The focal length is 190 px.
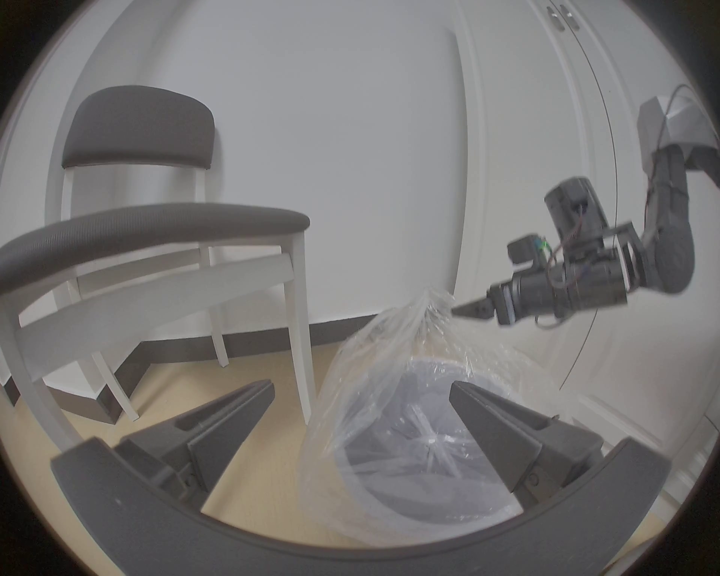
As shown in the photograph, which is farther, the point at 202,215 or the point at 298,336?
the point at 298,336

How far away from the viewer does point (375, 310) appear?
751mm

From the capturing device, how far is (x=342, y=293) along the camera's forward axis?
67.2 centimetres

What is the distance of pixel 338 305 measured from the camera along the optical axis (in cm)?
67.9

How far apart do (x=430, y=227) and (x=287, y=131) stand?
605 millimetres

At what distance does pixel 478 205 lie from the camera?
46.5 centimetres

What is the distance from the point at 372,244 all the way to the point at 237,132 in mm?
545

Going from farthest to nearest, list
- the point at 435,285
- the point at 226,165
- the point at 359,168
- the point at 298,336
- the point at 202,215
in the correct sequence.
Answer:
the point at 435,285, the point at 359,168, the point at 226,165, the point at 298,336, the point at 202,215

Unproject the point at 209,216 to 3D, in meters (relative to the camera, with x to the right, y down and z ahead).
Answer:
(-0.124, -0.058, 0.129)

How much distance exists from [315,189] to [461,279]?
52.3 cm

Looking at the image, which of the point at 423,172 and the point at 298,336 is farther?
the point at 423,172

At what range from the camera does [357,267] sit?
0.666 metres

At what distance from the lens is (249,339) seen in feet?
1.901

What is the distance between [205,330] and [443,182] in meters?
1.018

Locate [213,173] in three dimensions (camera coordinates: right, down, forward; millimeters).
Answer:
(-404, -314, 406)

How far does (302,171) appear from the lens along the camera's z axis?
0.503m

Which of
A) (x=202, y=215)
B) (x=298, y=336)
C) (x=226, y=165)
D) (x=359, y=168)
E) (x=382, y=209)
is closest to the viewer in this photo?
(x=202, y=215)

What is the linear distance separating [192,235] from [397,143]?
70.0 centimetres

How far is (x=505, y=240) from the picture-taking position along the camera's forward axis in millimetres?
412

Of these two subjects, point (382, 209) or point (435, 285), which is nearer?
point (382, 209)

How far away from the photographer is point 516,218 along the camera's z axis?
37.3 cm

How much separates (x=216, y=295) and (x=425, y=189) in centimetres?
74.8

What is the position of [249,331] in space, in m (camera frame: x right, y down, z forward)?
(-0.367, 0.143, 0.579)
